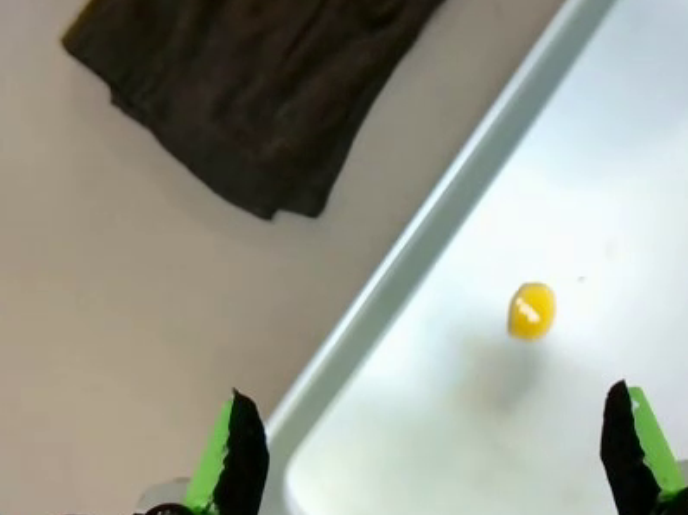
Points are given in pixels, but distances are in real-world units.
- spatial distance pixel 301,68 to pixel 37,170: 160 mm
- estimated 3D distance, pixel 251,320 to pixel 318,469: 76 mm
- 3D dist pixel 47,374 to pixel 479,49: 278 mm
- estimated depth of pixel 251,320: 293 mm
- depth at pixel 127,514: 304 mm
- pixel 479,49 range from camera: 277 mm
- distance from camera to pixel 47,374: 314 mm
